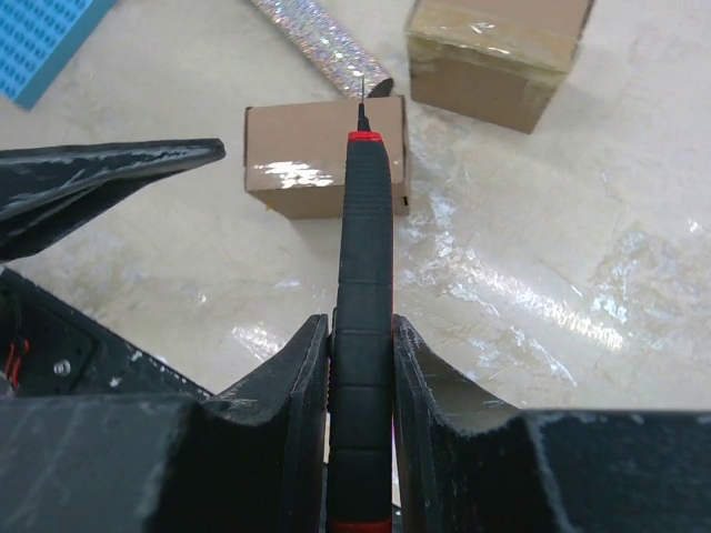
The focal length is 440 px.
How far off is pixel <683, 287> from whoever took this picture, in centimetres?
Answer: Approximately 34.8 cm
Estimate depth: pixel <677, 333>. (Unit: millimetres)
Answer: Approximately 345 mm
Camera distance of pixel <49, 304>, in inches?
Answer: Approximately 16.3 in
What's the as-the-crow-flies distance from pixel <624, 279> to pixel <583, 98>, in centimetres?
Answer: Approximately 15.9 cm
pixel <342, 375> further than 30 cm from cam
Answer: No
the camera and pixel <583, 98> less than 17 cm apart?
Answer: No
